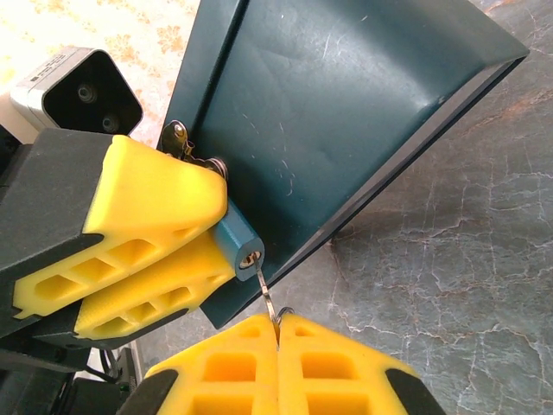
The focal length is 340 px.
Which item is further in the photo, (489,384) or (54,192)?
(489,384)

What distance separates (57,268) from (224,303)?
0.086 m

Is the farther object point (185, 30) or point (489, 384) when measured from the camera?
point (185, 30)

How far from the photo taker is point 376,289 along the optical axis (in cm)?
21.0

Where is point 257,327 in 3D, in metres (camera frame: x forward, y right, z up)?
(0.083, -0.005, -0.030)

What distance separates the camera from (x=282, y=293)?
0.917ft

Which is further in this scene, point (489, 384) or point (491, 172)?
point (491, 172)

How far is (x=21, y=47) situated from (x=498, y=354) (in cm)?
73.1

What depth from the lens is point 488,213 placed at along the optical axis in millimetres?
177

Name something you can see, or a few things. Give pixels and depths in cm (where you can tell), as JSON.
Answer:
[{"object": "key", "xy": [265, 290]}, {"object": "tin", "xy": [346, 112], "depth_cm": 9.0}, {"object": "padlock", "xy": [240, 247], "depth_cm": 10.1}, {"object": "table", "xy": [449, 259], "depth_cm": 18.2}]

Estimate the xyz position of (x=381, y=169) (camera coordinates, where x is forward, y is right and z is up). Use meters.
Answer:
(0.094, 0.028, 0.010)

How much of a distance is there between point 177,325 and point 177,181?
0.356m

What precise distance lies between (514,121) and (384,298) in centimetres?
12.6

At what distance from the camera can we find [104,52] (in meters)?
0.153

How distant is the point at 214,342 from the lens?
2.95 inches

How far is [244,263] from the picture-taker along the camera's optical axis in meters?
0.108

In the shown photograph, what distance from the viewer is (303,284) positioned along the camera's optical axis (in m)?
0.265

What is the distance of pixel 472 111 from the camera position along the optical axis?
0.214 metres
